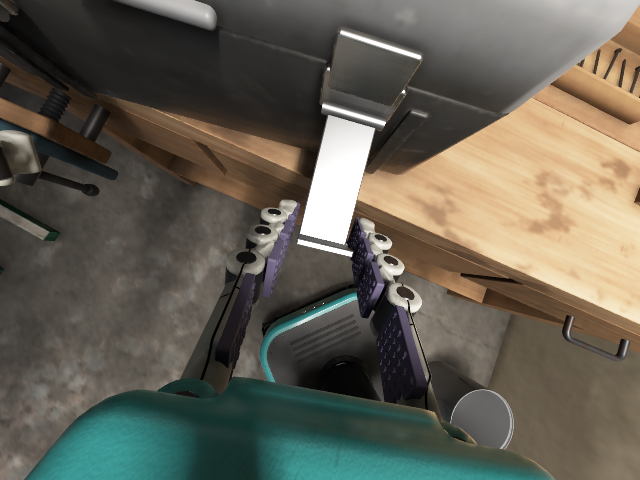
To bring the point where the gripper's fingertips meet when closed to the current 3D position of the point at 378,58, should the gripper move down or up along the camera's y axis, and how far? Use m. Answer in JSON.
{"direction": "up", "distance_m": 0.080}

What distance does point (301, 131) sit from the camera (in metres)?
0.202

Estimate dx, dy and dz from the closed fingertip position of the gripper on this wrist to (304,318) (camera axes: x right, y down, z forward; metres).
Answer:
(-0.056, 0.274, 0.656)

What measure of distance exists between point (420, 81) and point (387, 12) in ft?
0.123

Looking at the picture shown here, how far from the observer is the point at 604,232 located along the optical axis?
0.901ft

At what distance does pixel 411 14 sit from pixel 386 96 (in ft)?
0.122

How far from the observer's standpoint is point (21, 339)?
923 millimetres

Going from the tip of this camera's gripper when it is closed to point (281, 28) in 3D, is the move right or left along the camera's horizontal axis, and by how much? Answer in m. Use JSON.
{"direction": "left", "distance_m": 0.020}

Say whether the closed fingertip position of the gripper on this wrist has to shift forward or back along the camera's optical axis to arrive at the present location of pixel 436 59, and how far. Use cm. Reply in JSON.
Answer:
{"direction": "back", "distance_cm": 4.3}

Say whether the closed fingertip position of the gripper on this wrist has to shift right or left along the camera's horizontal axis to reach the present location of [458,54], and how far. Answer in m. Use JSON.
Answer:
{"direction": "right", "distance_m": 0.058}

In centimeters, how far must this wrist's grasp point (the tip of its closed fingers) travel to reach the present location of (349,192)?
3.3

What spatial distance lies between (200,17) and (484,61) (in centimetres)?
12.9

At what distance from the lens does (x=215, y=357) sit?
61 mm

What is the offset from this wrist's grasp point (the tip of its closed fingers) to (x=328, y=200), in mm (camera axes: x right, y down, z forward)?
(3, -23, 1)

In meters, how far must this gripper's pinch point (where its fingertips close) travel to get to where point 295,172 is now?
0.119

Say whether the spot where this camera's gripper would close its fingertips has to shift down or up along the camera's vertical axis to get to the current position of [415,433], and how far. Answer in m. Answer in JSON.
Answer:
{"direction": "down", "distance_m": 0.038}

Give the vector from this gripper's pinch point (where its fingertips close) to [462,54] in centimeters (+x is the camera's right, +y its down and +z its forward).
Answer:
(6.0, -7.9, -4.8)

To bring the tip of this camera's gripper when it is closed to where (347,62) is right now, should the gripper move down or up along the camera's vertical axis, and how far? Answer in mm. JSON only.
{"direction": "up", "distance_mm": 83}

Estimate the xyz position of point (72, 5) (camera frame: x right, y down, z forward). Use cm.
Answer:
(-13.1, -12.4, 12.3)

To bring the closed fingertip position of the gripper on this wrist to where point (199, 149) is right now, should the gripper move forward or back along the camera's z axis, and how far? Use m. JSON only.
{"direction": "forward", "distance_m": 0.157}
